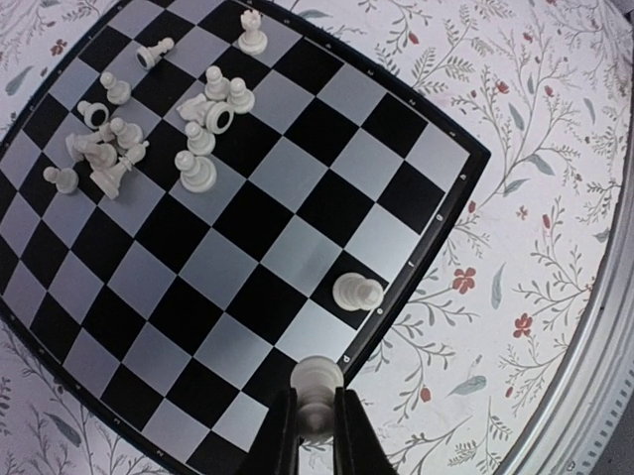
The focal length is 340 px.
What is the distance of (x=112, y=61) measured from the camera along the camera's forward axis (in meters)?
0.17

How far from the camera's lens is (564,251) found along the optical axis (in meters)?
0.21

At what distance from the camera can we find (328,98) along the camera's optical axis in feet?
0.61

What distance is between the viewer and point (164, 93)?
6.89 inches

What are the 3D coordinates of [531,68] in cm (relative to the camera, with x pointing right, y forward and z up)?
(18.5, 22.7, 14.5)

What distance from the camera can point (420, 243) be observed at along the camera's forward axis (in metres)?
0.18

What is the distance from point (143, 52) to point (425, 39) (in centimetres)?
19.6

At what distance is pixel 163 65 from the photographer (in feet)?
0.58

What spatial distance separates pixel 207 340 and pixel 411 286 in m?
0.11

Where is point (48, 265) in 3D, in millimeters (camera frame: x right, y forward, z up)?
(-162, 159, -17)

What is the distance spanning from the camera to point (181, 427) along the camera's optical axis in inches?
6.34

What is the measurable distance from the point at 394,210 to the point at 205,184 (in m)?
0.10

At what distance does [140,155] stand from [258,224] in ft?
0.25

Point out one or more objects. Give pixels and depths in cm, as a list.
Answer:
- board (298, 197): 17.8 cm
- white pawn (317, 374): 10.8 cm

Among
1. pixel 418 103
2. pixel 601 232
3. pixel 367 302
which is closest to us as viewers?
pixel 367 302

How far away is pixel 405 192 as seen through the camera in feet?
0.61

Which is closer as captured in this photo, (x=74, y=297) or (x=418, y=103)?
(x=74, y=297)

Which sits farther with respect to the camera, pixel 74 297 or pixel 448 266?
pixel 448 266
